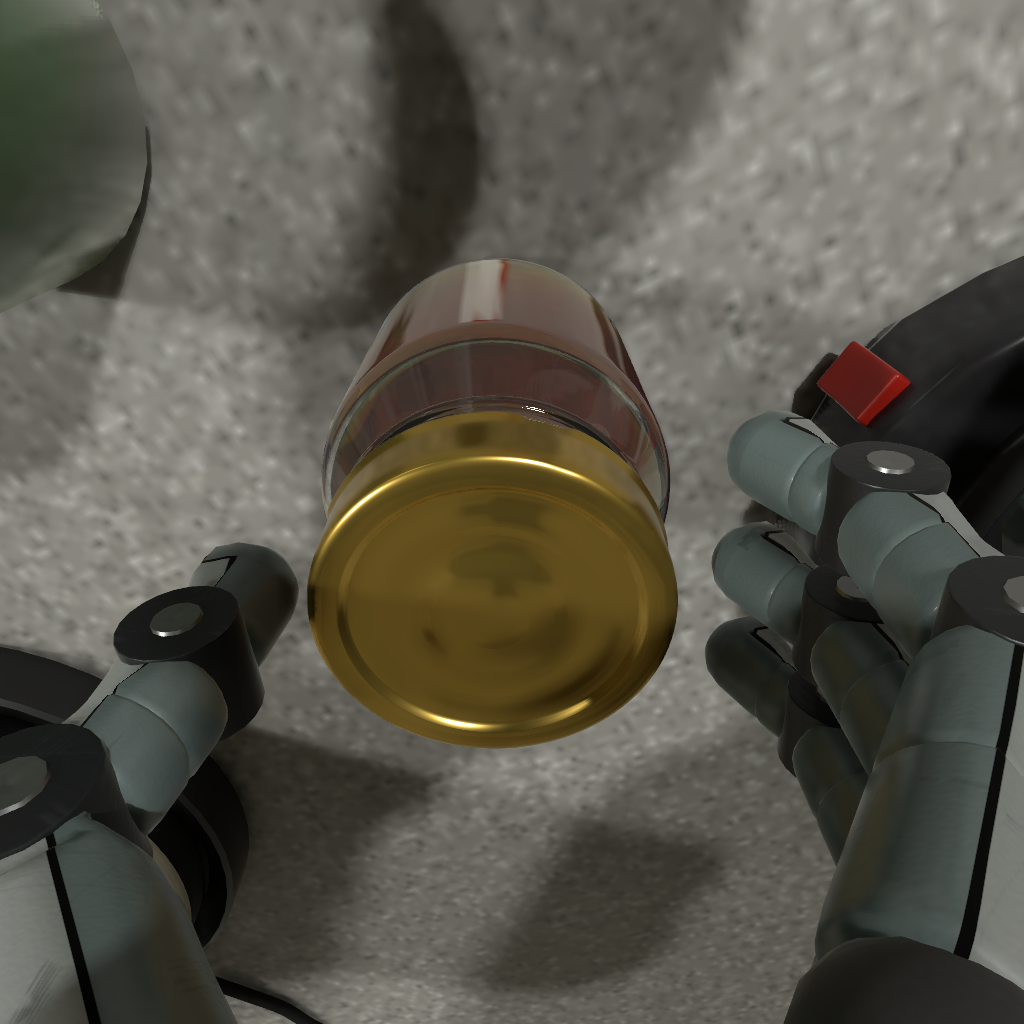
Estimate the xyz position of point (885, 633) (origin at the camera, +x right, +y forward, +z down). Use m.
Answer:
(0.047, 0.093, 0.015)

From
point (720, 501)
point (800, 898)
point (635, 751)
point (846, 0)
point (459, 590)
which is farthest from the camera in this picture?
point (800, 898)

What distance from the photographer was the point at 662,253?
0.603 feet

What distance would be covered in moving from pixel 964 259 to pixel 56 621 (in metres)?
0.288

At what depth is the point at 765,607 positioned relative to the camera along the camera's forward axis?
0.109 metres

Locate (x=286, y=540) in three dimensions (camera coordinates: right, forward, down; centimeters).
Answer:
(-7.0, 22.7, 0.9)

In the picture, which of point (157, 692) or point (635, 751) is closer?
point (157, 692)

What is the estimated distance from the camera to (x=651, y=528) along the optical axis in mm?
106

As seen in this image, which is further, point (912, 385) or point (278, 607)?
point (912, 385)

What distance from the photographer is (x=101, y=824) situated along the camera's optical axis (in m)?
0.074

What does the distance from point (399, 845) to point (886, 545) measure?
273mm

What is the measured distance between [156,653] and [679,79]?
0.159 metres

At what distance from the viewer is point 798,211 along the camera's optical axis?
0.588 feet

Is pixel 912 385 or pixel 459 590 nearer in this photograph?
pixel 459 590

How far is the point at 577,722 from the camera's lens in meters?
0.124

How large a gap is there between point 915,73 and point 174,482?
0.216 m

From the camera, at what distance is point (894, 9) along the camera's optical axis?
0.158 metres

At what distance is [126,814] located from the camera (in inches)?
3.24

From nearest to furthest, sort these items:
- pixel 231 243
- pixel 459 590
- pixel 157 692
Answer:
pixel 157 692, pixel 459 590, pixel 231 243

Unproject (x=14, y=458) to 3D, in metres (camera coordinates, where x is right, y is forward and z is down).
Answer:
(-0.144, 0.212, -0.015)

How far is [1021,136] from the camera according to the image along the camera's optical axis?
0.171 m

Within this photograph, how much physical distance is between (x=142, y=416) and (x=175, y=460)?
0.049ft

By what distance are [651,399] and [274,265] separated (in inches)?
4.13
